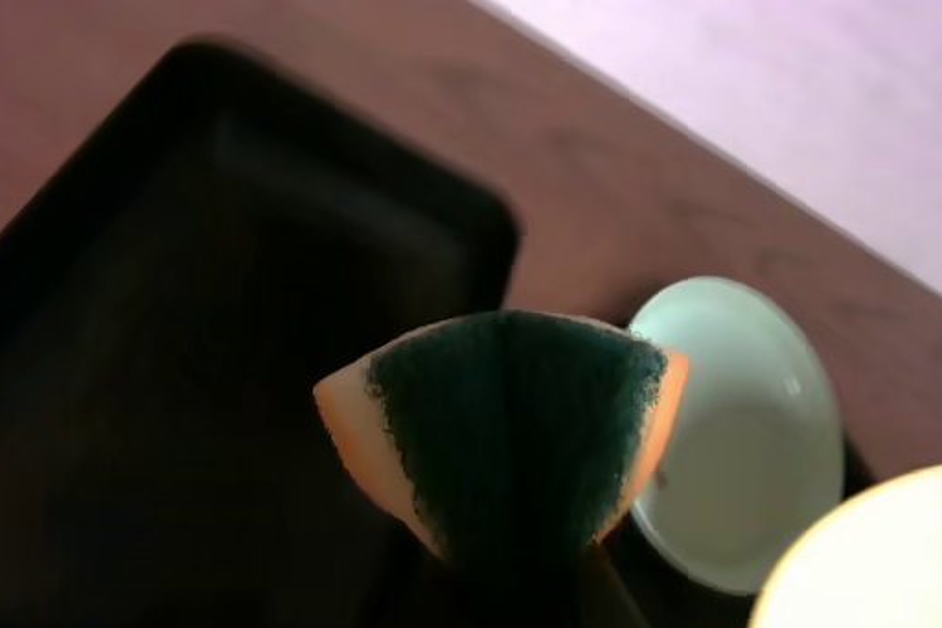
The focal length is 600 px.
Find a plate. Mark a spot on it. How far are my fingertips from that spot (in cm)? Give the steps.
Where the fingertips would meet: pixel (509, 545), depth ≈ 9.5 cm
Plate: pixel (746, 485), depth ≈ 37.3 cm
Forward = object depth − fingertip depth = 37.3 − 9.5 = 27.8 cm
Right of the fingertips ≈ 14.5 cm
Down from the fingertips ≈ 6.1 cm
Straight-line distance = √(forward² + right² + down²) = √(27.8² + 14.5² + 6.1²) = 31.9 cm
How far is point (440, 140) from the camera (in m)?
0.381
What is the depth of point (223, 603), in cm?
22.8
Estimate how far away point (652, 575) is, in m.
0.324
